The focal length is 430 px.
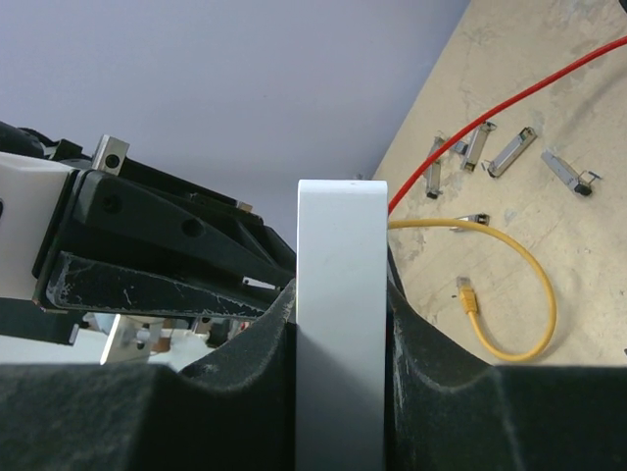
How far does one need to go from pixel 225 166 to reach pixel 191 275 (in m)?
0.61

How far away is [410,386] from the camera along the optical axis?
62mm

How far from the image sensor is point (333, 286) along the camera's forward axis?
10.4 cm

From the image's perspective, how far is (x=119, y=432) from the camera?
3.3 centimetres

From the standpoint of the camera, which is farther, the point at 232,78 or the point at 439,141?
the point at 232,78

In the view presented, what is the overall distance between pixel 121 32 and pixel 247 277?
59.5cm

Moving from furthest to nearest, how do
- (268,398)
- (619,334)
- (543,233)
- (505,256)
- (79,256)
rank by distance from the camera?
(505,256) → (543,233) → (619,334) → (79,256) → (268,398)

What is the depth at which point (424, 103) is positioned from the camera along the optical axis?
2.098 feet

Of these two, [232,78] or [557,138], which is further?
[232,78]

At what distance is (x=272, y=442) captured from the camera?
2.92 inches

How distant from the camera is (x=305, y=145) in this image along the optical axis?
757 millimetres

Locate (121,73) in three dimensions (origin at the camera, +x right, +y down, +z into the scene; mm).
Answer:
(-291, -248, 673)

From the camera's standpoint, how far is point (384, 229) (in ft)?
0.34

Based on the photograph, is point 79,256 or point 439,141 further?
point 439,141

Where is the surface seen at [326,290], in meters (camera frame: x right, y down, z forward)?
(0.003, 0.014, 0.104)

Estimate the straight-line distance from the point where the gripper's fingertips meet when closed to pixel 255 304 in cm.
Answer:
5.8

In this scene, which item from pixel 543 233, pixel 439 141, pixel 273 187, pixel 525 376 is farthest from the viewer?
pixel 273 187

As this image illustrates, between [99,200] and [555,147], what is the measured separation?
0.36 meters

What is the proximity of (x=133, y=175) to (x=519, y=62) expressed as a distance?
16.60 inches

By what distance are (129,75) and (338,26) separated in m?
0.33

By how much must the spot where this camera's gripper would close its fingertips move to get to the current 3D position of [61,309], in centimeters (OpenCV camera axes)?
(-11.5, 0.3, 3.8)

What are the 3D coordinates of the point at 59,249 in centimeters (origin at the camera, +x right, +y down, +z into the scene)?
(-10.2, 0.6, 17.9)

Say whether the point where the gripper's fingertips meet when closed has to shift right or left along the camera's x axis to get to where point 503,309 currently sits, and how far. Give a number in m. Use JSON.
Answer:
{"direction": "right", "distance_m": 0.164}

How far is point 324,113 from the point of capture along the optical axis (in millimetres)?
721

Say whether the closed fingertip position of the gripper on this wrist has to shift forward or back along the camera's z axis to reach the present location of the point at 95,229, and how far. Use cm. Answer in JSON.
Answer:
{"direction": "forward", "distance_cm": 3.5}

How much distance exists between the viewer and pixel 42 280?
0.589 ft

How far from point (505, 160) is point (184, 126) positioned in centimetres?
52.4
